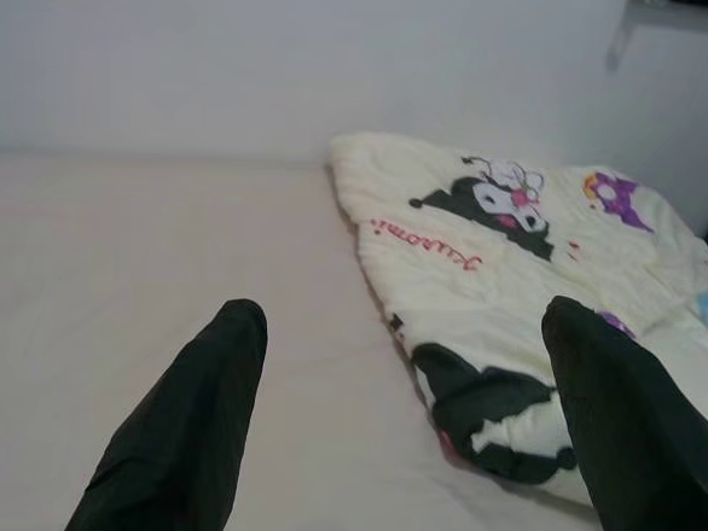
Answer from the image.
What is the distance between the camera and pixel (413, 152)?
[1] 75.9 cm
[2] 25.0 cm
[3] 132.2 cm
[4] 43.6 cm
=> 1
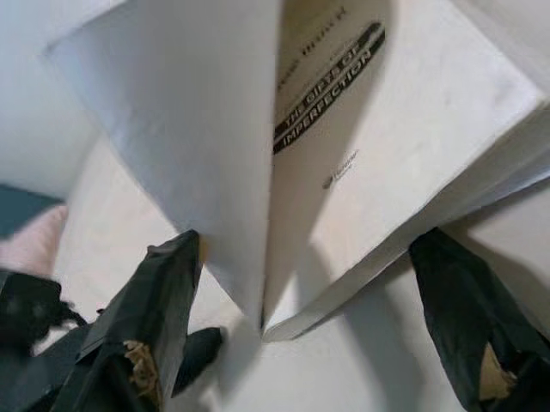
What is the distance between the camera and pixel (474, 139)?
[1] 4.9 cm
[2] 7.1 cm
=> 2
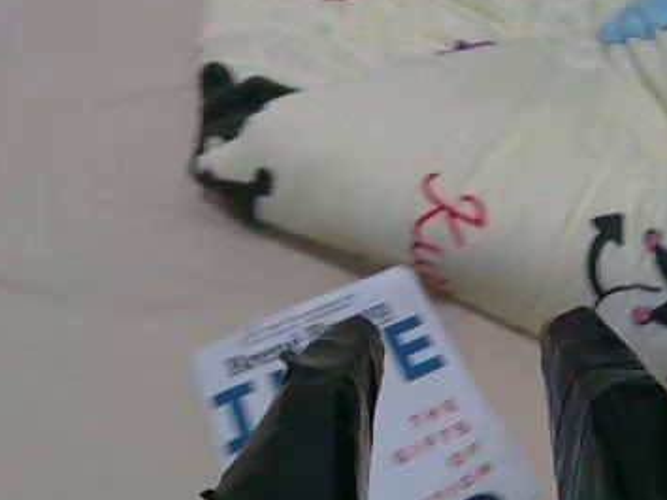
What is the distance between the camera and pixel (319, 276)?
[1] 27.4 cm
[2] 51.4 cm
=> 2
